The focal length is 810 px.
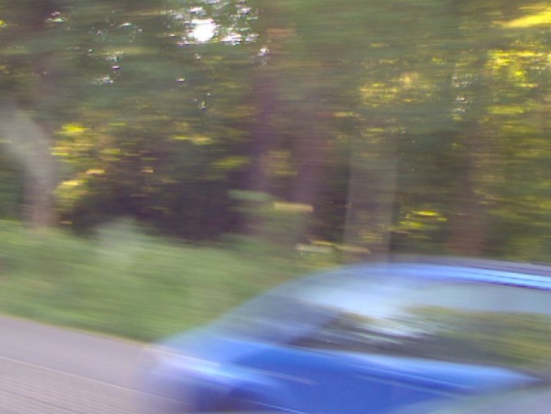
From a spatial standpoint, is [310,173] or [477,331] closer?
[477,331]

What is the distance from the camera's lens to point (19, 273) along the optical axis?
46.8ft

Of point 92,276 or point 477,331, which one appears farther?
point 92,276

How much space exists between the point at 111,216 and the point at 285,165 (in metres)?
7.00

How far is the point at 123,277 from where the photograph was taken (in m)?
11.3

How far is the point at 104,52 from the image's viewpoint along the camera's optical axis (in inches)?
532

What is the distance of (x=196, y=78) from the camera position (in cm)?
1594

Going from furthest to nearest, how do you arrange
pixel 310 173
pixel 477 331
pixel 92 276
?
pixel 310 173
pixel 92 276
pixel 477 331

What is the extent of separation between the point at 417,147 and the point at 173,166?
9.09 meters

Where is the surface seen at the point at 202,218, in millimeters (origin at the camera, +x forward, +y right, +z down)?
(24929, -2293, 349)

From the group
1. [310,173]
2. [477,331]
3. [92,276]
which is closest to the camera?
[477,331]

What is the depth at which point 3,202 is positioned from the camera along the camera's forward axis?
27.8 meters

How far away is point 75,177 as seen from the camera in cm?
2676

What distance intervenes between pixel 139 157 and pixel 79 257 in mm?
12421

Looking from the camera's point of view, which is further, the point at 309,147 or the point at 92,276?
the point at 309,147

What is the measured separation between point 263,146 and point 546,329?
42.0ft

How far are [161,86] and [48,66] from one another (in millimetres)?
2463

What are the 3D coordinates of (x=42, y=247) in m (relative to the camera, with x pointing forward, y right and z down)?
(14.78, -4.35, 0.72)

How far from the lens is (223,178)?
22.2 m

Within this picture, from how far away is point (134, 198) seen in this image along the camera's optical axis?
85.2 ft

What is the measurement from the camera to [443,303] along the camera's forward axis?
4886mm

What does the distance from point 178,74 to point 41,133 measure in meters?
2.76

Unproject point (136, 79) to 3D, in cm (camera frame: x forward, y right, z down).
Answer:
(1607, -280, -242)
